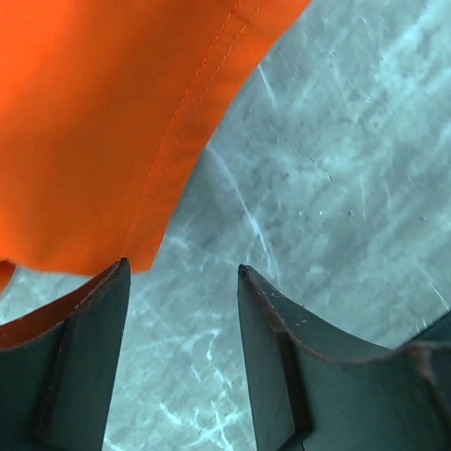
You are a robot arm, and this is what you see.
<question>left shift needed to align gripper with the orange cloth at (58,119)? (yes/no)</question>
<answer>yes</answer>
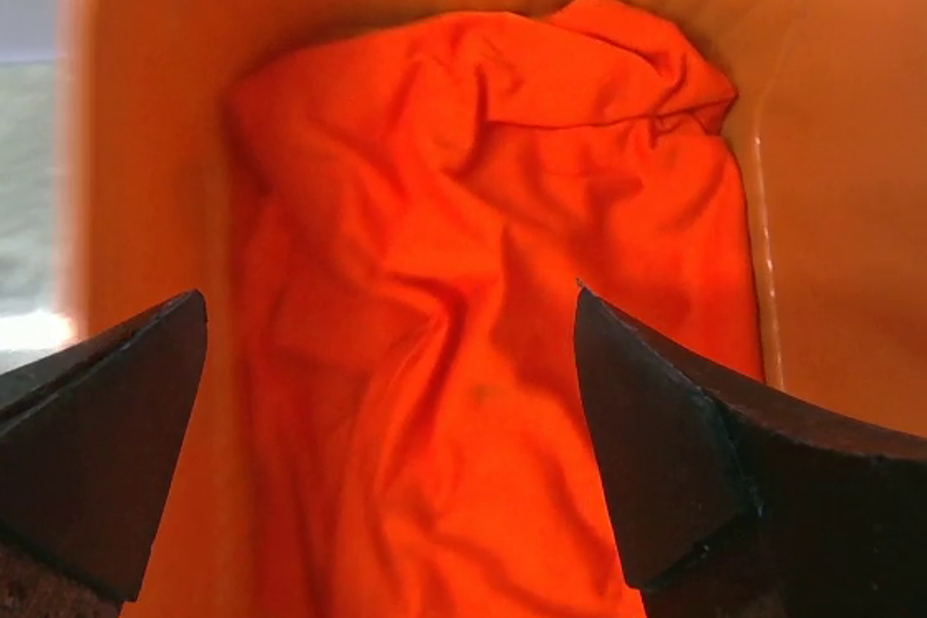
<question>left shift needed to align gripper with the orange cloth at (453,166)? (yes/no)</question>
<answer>no</answer>
